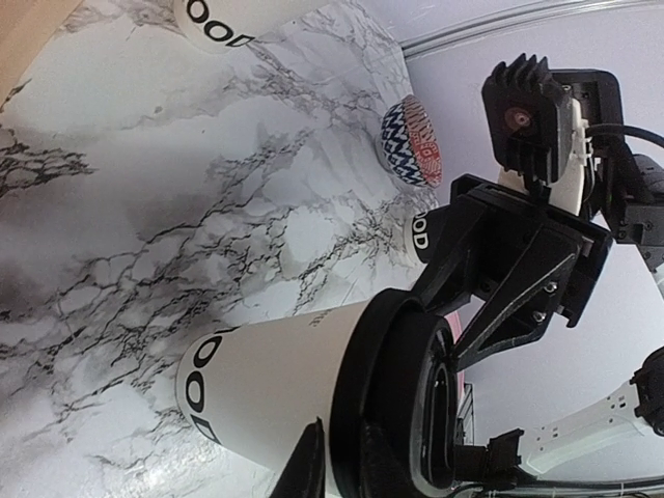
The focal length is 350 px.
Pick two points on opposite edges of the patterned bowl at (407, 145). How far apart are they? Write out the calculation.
True size ≈ 9.4 cm
Opposite edges: (394, 106), (418, 186)
Size in the image = sqrt((418 - 394)^2 + (186 - 106)^2) = 84 px
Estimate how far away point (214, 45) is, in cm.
19.4
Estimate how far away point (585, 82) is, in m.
0.163
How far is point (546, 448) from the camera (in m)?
0.366
